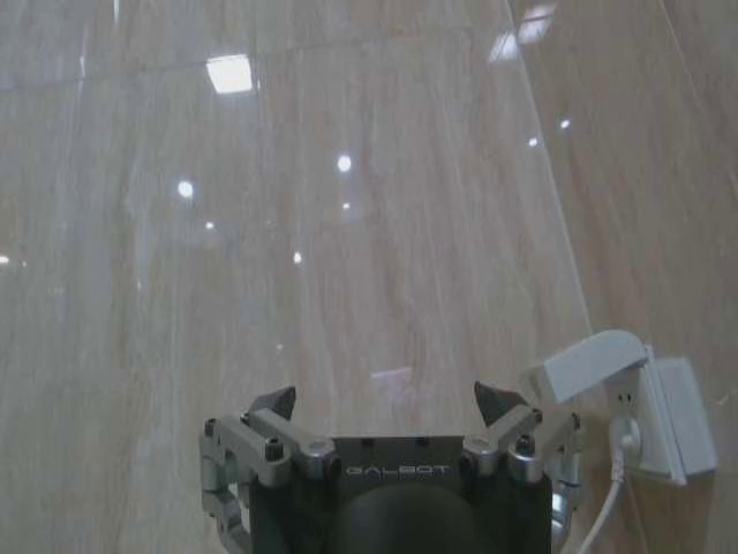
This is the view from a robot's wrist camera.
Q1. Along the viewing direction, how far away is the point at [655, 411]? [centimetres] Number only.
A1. 36.7

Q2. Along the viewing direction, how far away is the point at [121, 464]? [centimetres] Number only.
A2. 38.9

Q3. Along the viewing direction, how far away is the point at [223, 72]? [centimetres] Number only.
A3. 56.6

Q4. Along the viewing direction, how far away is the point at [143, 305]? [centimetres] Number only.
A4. 45.3

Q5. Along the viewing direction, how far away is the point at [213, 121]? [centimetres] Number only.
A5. 53.9

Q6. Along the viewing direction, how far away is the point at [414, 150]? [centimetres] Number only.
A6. 53.0

